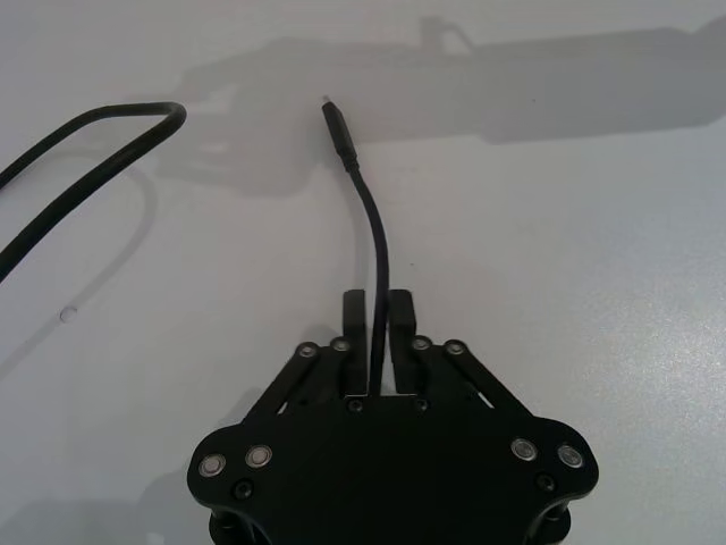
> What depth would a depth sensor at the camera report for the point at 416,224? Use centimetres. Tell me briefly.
The point at 416,224 sits 21.5 cm from the camera.
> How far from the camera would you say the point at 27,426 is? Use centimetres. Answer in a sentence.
From the viewpoint of this photo, the point at 27,426 is 18.3 cm away.
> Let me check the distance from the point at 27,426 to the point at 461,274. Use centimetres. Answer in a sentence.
The segment joining the point at 27,426 and the point at 461,274 has a length of 19.6 cm.
